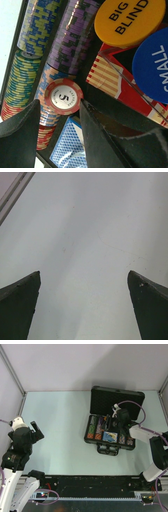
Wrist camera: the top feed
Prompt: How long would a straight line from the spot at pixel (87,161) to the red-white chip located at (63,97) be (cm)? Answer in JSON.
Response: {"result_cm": 5.9}

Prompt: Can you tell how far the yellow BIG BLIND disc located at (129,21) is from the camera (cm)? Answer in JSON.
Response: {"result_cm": 11.3}

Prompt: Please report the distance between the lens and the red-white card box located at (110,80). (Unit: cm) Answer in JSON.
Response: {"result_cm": 13.2}

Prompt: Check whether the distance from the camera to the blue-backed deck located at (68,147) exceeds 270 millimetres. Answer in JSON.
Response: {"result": false}

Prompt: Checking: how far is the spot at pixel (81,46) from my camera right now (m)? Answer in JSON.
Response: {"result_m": 0.139}

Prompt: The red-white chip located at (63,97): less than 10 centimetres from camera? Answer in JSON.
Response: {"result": false}

